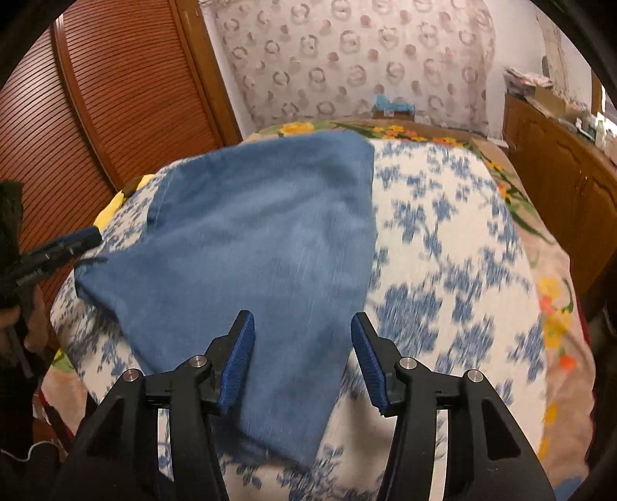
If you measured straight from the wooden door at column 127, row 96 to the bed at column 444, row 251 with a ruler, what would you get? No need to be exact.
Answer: 119 cm.
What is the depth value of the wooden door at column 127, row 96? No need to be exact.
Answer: 63 cm.
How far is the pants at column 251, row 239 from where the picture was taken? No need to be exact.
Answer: 18 cm.
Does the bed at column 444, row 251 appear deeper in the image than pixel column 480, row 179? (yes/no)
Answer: No.
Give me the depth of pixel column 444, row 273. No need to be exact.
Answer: 17 cm.
